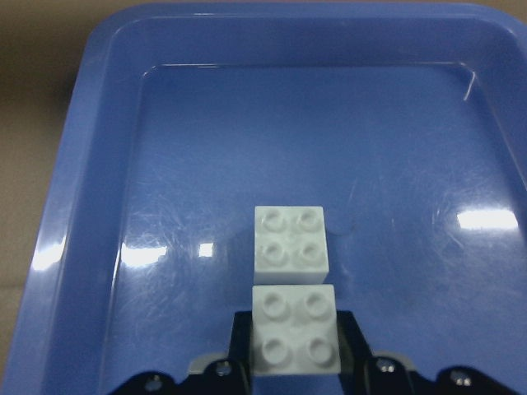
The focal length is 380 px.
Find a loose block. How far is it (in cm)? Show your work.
Position in the image: (290, 240)
Opposite edges: (254, 244), (326, 244)
Apparent size = 326 - 254 = 72 px
Physical size: about 3.2 cm
Distance = focal length * physical size / apparent size = 380 * 3.2 / 72 = 16.9 cm
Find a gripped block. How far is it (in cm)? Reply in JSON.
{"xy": [296, 332], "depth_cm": 14.1}
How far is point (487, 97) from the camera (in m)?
0.241
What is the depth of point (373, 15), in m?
0.233
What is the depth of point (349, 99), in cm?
23.7
